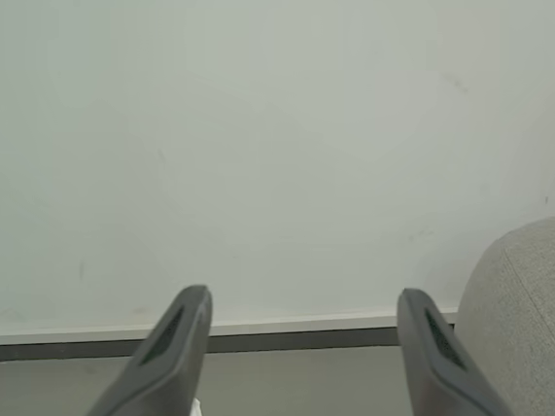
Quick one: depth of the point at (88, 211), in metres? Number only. 0.804
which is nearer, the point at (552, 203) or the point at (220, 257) point at (552, 203)
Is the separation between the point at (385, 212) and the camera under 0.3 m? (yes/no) no
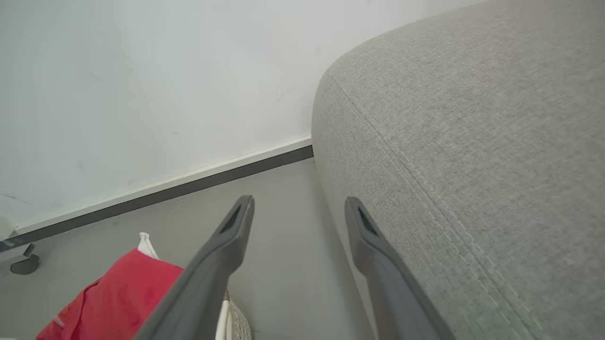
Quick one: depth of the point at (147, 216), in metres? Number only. 0.693
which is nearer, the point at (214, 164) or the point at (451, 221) point at (451, 221)
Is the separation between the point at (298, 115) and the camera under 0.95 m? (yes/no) yes
